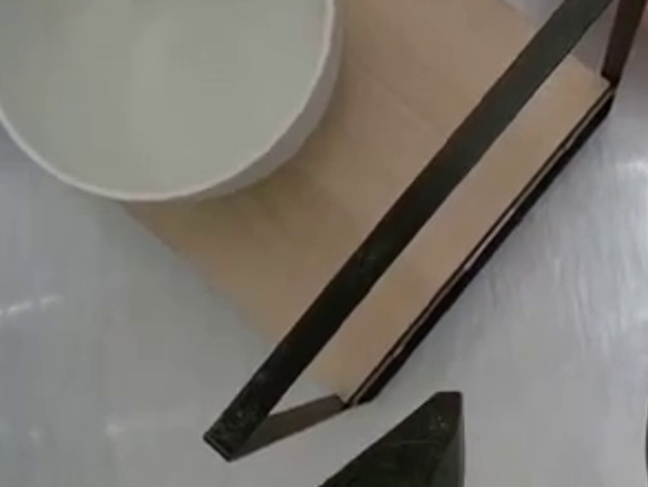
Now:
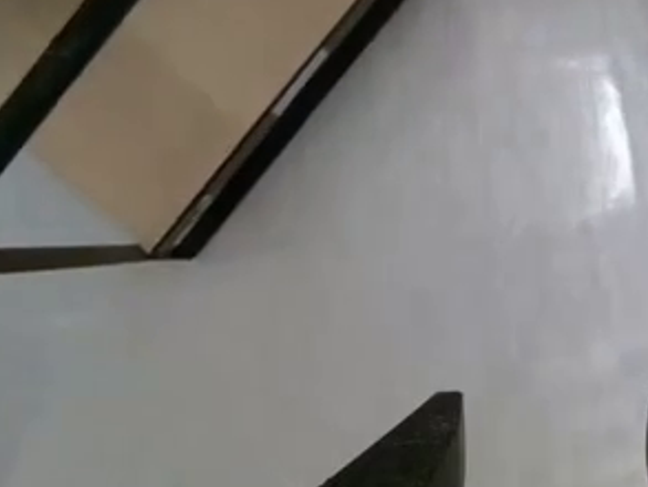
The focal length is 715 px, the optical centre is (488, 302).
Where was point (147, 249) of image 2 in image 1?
[344, 399]
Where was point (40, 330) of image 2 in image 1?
[222, 470]
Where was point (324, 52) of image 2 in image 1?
[511, 210]
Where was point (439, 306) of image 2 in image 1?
[608, 448]
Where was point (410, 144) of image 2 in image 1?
[580, 291]
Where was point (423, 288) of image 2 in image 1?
[593, 430]
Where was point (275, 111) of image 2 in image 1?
[465, 267]
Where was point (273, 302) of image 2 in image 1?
hidden
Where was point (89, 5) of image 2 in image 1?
[396, 214]
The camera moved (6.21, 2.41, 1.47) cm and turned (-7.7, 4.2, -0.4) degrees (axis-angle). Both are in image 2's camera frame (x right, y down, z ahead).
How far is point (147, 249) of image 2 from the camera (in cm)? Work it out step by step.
In image 1: (344, 399)
Lens distortion: small
Without the rotation = (344, 399) rotated by (7.7, -4.2, 0.4) degrees = (290, 302)
Disparity in x = 290 - 147 = 143 px
Pixels from centre = 290 - 488 = -198 px
Depth = (focal length × move right - pixels from centre × move ahead) / disparity = (715 × 6.21 - (-198) × 1.47) / 143 = (4440.15 - (-291.06)) / 143 = 4731.21 / 143 = 33.1 cm
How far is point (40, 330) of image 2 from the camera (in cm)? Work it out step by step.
In image 1: (222, 470)
Lens distortion: small
Without the rotation = (222, 470) rotated by (7.7, -4.2, 0.4) degrees = (166, 373)
Disparity in x = 166 - 40 = 126 px
Pixels from centre = 166 - 488 = -322 px
Depth = (focal length × move right - pixels from centre × move ahead) / disparity = (715 × 6.21 - (-322) × 1.47) / 126 = (4440.15 - (-473.34)) / 126 = 4913.49 / 126 = 39.0 cm
